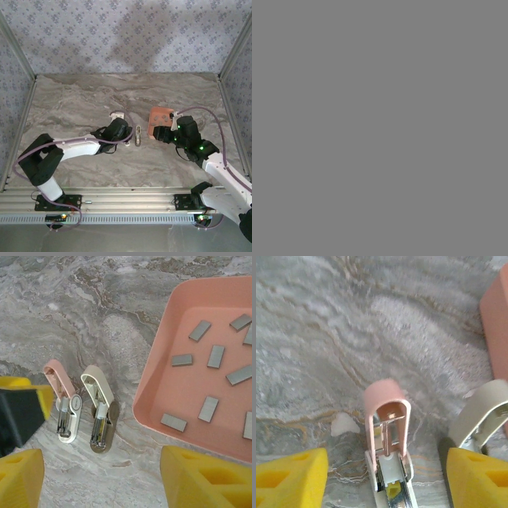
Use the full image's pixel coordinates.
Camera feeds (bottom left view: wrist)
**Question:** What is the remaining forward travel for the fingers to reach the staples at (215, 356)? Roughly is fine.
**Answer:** It's 16 cm.

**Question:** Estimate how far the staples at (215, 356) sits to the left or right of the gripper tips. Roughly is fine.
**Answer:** From here, 13 cm to the right.

